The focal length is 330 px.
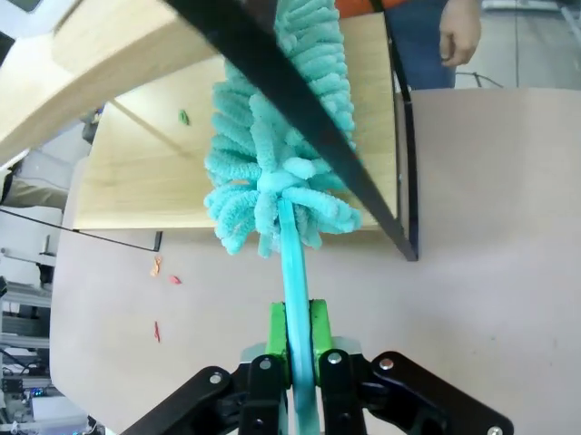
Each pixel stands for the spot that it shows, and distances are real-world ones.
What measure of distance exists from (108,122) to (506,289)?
1.738 feet

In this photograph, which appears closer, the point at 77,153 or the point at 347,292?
the point at 347,292

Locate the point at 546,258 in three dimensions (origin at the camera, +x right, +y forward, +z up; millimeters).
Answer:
(275, 276, -38)

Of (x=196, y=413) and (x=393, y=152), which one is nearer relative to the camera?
(x=196, y=413)

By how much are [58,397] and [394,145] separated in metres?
2.390

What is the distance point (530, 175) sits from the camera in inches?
11.86

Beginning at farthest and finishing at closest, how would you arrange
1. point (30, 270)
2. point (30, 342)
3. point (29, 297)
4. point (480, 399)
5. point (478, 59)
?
point (30, 270), point (29, 297), point (30, 342), point (478, 59), point (480, 399)

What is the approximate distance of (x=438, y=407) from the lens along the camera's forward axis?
0.084 m

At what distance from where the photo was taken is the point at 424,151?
36.4 centimetres

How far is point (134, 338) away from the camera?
1.630 ft

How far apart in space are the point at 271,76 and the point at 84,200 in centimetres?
40.5

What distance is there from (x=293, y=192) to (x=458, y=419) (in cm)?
11.0

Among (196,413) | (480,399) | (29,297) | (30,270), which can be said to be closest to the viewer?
(196,413)

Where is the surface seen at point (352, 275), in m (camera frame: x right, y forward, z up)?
(0.070, 0.370, -0.059)

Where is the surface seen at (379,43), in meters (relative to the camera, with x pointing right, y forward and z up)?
(0.072, 0.236, 0.150)

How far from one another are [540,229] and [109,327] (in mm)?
691

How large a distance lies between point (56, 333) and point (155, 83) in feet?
2.160

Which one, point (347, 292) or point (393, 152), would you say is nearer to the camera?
point (393, 152)

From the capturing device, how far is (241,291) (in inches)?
16.81

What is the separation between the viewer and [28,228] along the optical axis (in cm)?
242.3

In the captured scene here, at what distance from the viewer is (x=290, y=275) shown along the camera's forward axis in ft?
0.457

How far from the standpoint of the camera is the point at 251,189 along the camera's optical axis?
0.522 feet

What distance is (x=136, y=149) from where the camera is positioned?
338 mm
